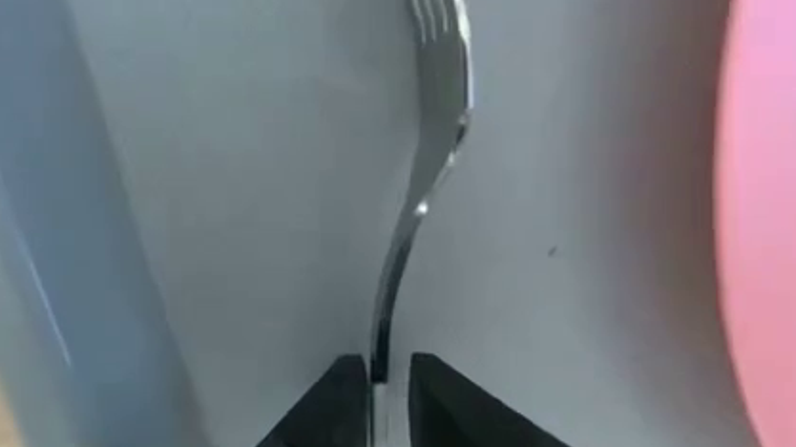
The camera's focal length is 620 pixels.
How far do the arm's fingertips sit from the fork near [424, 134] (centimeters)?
4.3 cm.
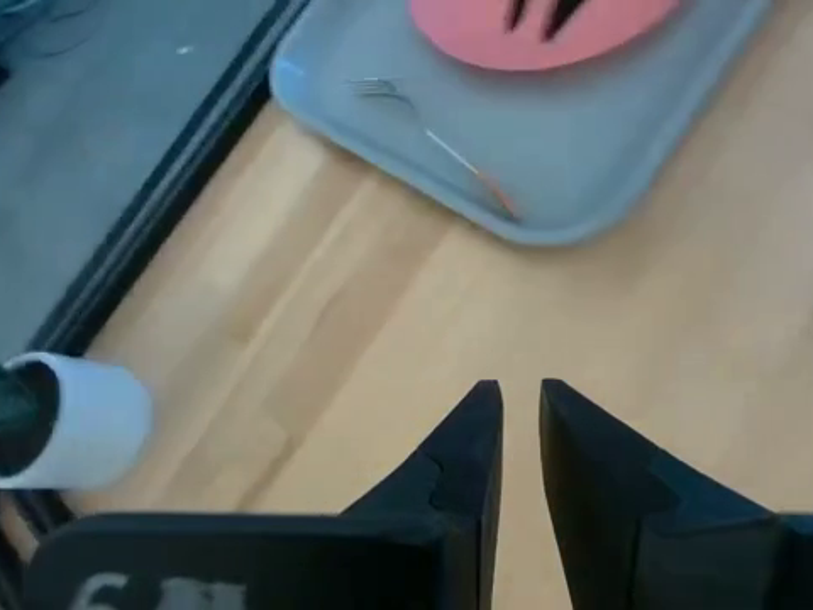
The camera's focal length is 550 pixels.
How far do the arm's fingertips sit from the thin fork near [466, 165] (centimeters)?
34.2 cm.
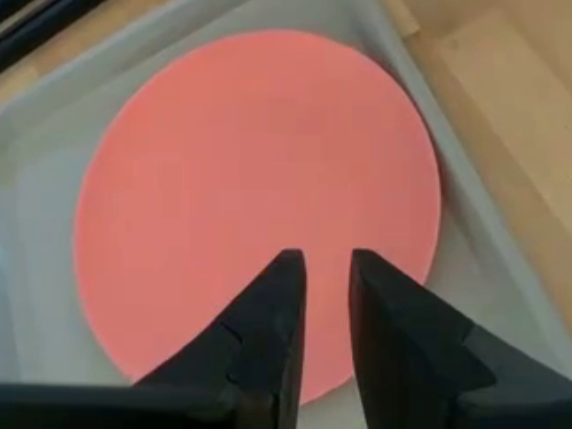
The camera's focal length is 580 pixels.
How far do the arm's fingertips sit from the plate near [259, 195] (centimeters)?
26.7 cm.
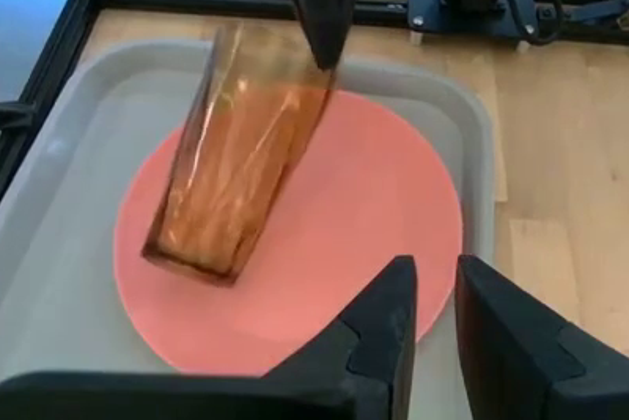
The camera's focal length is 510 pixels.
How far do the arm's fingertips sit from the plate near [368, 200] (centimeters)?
29.1 cm.
